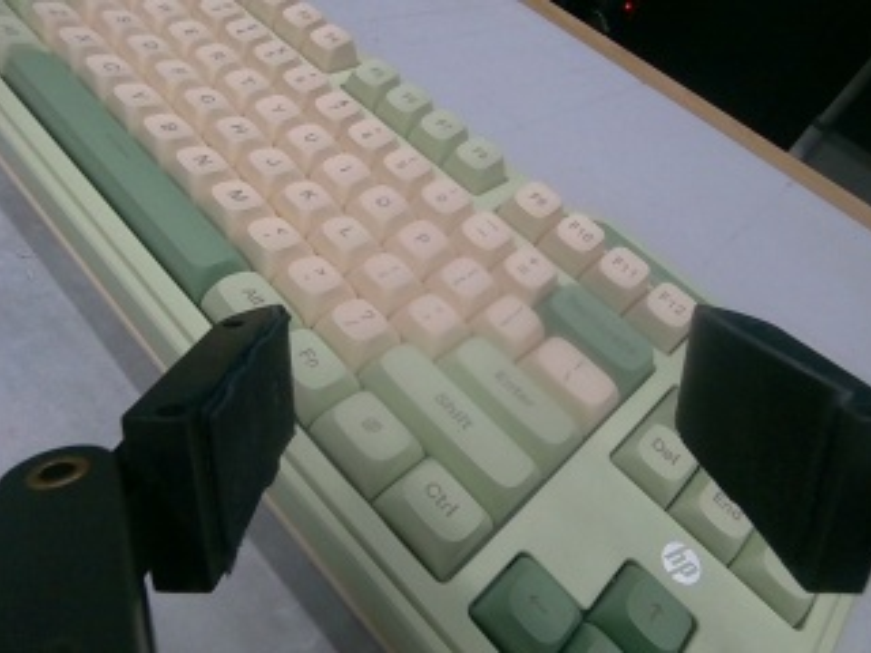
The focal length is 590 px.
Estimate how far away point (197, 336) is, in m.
0.15
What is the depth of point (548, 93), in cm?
35.7
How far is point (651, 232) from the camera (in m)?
0.29
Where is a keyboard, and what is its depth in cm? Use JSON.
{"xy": [246, 170], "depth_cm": 18.8}
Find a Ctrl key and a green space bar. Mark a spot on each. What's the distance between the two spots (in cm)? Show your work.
Ctrl key: at (425, 507), depth ≈ 12.9 cm
Green space bar: at (170, 224), depth ≈ 16.3 cm
Difference in the image plane ≈ 9.8 cm
Depth difference = 16.3 - 12.9 = 3.4 cm
Distance = √(difference in the image plane² + depth difference²) = √(9.8² + 3.4²) = 10.4 cm
